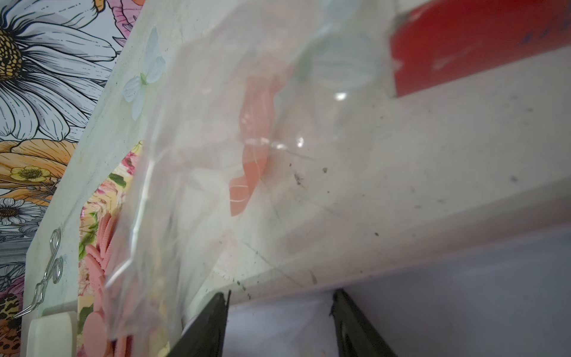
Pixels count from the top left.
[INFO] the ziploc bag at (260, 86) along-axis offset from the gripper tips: 0.100 m
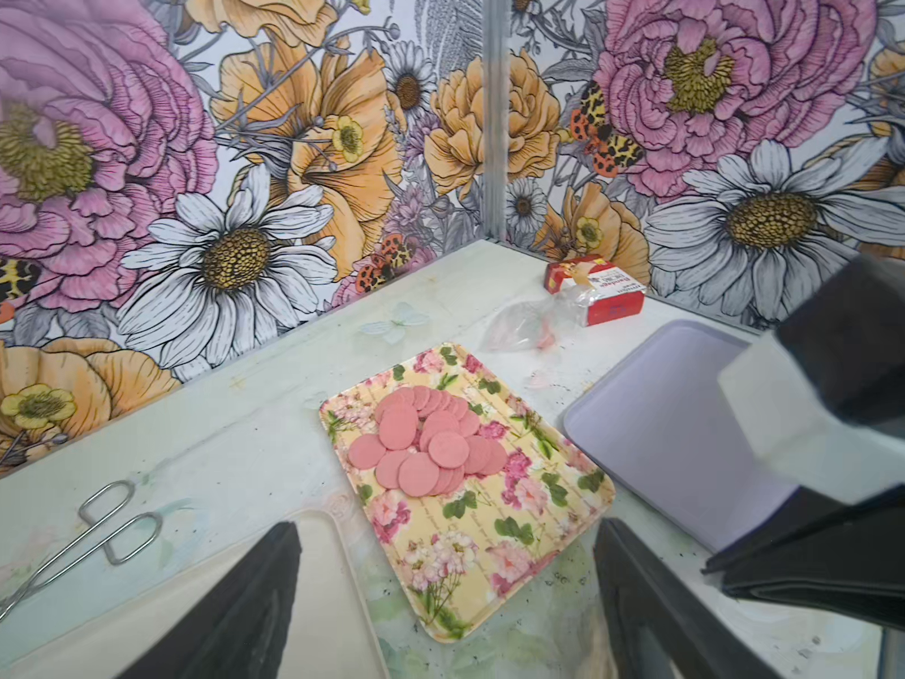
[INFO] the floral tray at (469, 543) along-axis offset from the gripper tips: 0.166 m
